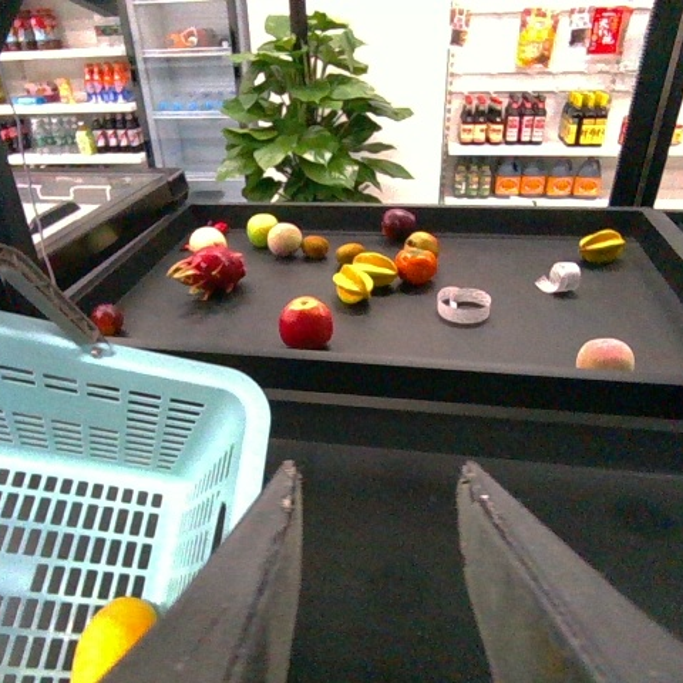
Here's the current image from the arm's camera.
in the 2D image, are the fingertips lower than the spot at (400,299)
yes
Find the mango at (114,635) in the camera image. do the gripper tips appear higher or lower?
higher
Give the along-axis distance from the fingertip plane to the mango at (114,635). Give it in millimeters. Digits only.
184
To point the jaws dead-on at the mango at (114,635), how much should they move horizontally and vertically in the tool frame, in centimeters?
16.5 left / 33.3 down
